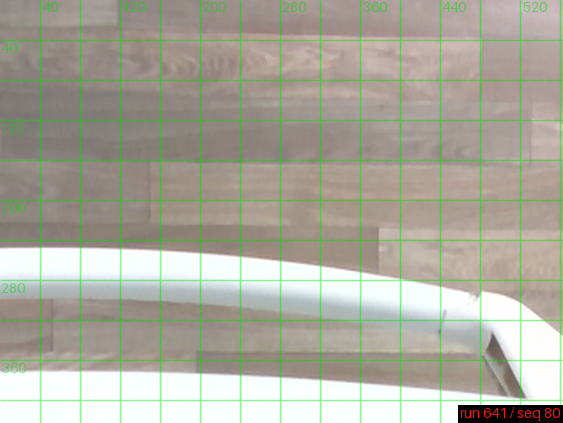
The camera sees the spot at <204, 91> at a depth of 110.5 cm.
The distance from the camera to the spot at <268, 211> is 110.3 cm.
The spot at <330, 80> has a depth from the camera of 110.4 cm.
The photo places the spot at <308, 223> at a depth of 110.3 cm.
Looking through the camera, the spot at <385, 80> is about 110.4 cm away.
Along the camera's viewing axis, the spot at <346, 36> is 110.4 cm out.
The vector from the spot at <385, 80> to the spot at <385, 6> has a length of 7.4 cm.
